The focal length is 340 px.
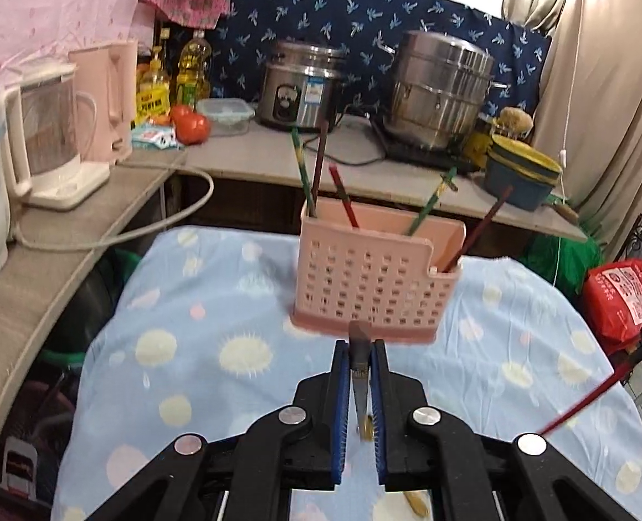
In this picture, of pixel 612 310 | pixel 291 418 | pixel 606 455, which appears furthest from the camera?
pixel 612 310

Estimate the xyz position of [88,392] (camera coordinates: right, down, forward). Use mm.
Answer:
(-263, 143, 293)

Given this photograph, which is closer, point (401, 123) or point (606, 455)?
point (606, 455)

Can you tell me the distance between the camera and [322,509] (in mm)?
241

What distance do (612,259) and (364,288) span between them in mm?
1343

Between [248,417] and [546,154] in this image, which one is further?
[546,154]

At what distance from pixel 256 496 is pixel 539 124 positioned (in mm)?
1335

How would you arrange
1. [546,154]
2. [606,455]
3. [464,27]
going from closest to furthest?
[606,455] < [464,27] < [546,154]

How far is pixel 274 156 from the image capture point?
771 mm

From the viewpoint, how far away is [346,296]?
384mm

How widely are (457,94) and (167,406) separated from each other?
0.899 m

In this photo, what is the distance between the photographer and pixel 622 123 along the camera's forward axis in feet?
2.752

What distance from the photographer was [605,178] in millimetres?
1011

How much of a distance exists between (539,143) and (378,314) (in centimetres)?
107.3

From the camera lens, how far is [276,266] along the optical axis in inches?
18.95

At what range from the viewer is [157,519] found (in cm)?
4.3

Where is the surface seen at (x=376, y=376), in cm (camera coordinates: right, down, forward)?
(1.6, 3.5, 9.8)

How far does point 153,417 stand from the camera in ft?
0.927

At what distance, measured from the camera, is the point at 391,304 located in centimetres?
38.4

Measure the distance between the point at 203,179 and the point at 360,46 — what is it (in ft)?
2.348

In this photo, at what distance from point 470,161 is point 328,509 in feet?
3.056

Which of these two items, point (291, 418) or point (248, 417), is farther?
point (248, 417)

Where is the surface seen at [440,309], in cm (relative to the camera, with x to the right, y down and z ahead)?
(14.3, 6.0, 39.1)
